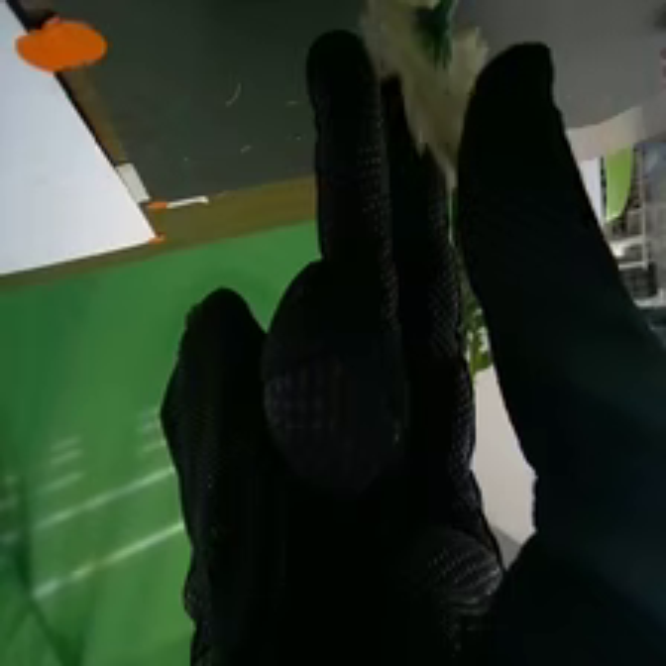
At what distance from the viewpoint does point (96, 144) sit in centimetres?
13.4

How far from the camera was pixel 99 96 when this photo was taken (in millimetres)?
111

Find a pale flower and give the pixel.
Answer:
[411, 72]

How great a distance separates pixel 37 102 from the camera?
105 millimetres
